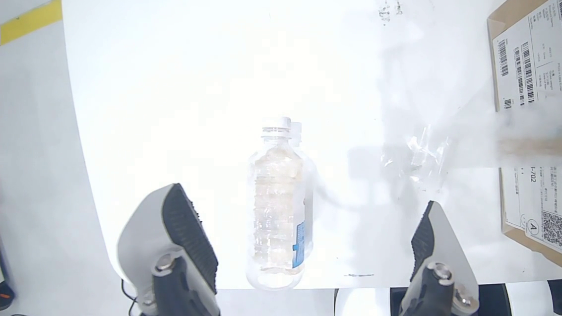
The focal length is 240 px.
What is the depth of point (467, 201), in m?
0.272
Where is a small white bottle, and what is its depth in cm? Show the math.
Pixel: (276, 170)
Endpoints: (275, 289), (278, 118)
Span in pixels = sqrt((278 - 275)**2 + (289 - 118)**2) = 171 px
Physical span ~ 16.5 cm
Depth = focal length * physical span / span in pixels = 240 * 16.5 / 171 = 23.2 cm
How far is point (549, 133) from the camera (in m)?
0.185
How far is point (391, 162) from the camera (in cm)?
27.4
